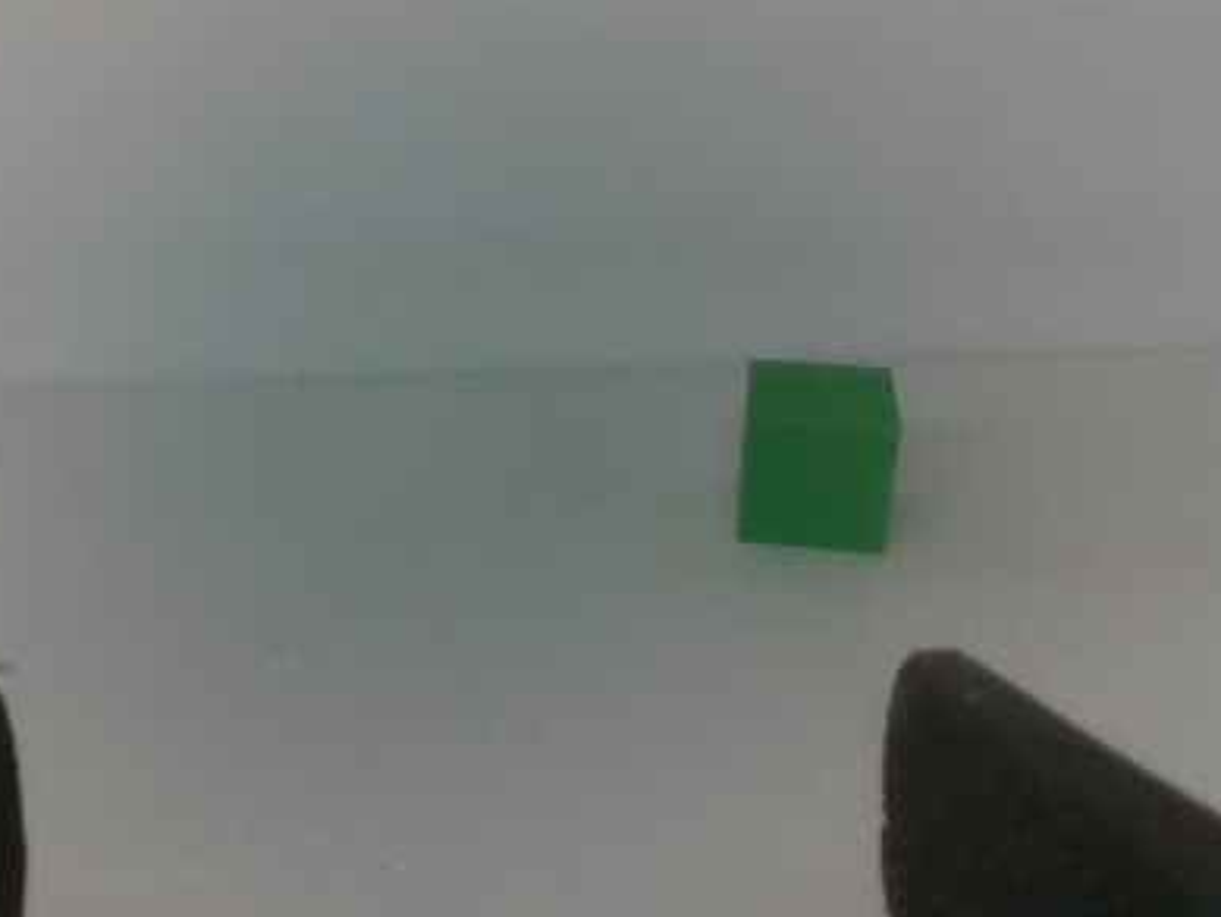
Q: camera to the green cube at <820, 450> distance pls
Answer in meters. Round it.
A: 0.50 meters
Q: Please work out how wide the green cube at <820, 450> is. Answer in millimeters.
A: 50 millimeters
